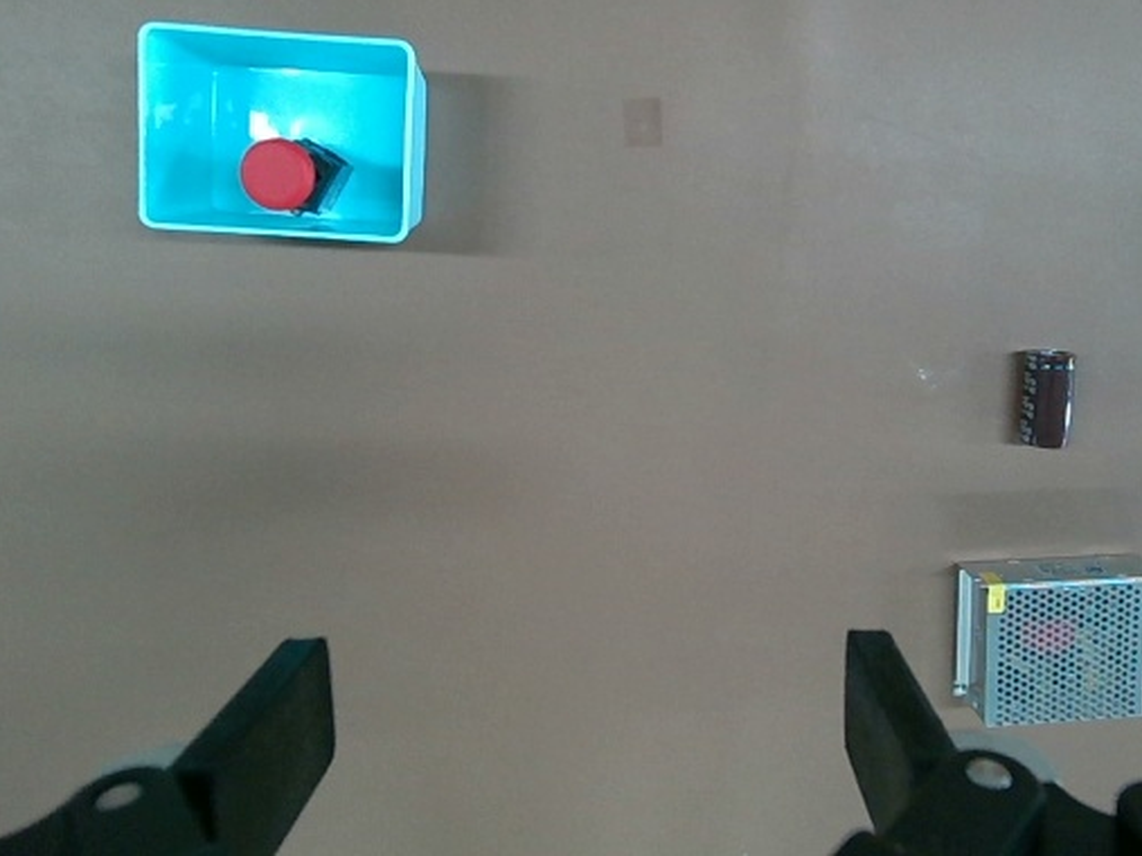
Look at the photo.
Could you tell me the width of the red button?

about 38 mm

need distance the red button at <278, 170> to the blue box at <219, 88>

about 113 mm

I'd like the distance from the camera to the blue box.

about 528 mm

